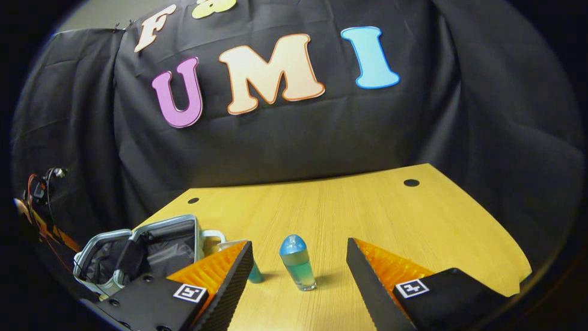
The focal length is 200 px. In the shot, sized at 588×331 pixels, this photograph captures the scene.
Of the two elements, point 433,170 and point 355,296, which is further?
point 433,170

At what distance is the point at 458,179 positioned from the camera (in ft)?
2.286

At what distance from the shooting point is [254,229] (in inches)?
19.80

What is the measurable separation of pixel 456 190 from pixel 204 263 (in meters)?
0.673

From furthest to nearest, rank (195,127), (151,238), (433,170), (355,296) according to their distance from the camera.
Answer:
(195,127)
(433,170)
(151,238)
(355,296)

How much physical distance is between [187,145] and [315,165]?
580 millimetres

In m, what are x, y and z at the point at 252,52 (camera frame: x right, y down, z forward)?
(-0.165, -0.503, 0.629)

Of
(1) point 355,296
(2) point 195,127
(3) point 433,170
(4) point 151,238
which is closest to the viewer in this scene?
(1) point 355,296

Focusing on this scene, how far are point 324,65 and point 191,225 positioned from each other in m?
0.751

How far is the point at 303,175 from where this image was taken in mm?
769

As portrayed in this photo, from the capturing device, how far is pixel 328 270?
326 mm

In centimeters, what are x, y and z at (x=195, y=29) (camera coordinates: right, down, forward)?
(-47.5, -72.8, 60.6)

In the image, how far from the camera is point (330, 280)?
11.81 inches

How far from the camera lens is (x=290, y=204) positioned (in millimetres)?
610

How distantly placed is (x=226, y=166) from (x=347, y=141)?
510mm

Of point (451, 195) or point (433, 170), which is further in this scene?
point (433, 170)

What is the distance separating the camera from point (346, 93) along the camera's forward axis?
0.644m

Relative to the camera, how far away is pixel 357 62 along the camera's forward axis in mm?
608

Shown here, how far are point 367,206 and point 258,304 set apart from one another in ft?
1.320

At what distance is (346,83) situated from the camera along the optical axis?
0.635 meters

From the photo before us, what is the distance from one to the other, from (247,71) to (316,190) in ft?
1.874

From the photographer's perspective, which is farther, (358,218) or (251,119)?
(251,119)

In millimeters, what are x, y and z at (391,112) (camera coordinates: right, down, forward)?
(369, -226, 643)
